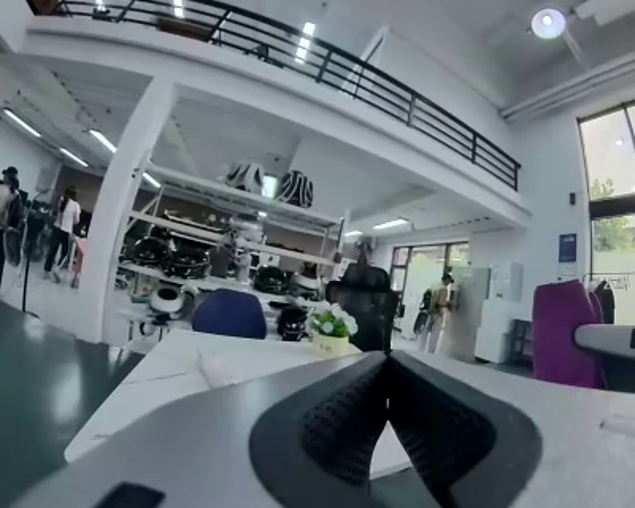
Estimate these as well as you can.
depth of point x=478, y=361 The depth is 318 centimetres.
Guess how far point x=307, y=308 is from the lens. That's 239 centimetres.
farther from camera: point x=361, y=69 or point x=283, y=261? Point x=283, y=261 is the more distant one.
Point x=304, y=240 is how far from the camera? I'd say 691 centimetres.
From this vantage point, how far off is point x=583, y=278? Roughly 200 centimetres from the viewpoint.
what depth is point x=527, y=299 at Depth: 277 centimetres.
